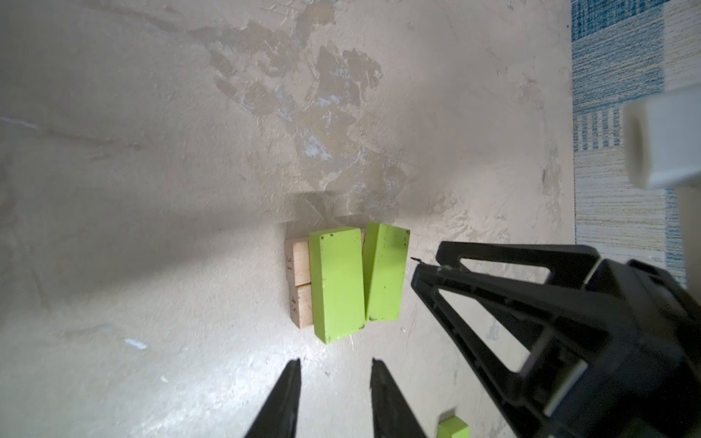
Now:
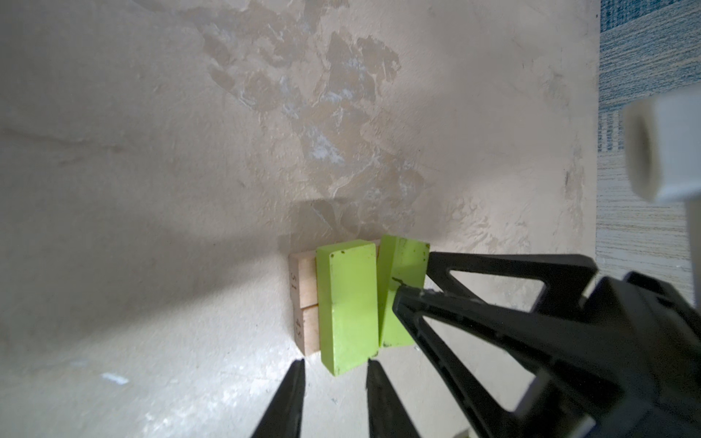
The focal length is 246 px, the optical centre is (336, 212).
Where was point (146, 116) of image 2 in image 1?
[162, 119]
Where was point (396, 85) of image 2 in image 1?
[379, 91]
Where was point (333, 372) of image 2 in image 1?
[324, 341]
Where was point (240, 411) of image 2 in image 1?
[243, 378]
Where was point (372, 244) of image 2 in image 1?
[358, 229]
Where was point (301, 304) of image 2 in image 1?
[296, 283]
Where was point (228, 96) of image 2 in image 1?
[230, 102]
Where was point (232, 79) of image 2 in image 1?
[234, 87]
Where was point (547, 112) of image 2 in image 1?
[522, 115]
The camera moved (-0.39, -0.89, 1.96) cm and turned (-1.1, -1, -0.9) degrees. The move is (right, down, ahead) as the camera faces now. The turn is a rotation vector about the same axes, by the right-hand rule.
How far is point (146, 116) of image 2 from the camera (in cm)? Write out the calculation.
Same point in image 1: (162, 119)
Lens distortion: small
With the camera's turn undone = (162, 119) rotated by (1.1, 1, 0.9) degrees = (169, 112)
Shift in x = 169 - 146 = 23 px
Pixels from centre = 169 - 336 = -167 px
Depth = (focal length · move right - pixels from centre · move ahead) / shift = (246 · (-0.39) - (-167) · 1.96) / 23 = (-95.94 - (-327.32)) / 23 = 231.38 / 23 = 10.1 cm
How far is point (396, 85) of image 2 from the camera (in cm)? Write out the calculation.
Same point in image 1: (379, 91)
Lens distortion: small, but non-square pixels can throw off triangulation
Estimated depth ≈ 17.7 cm
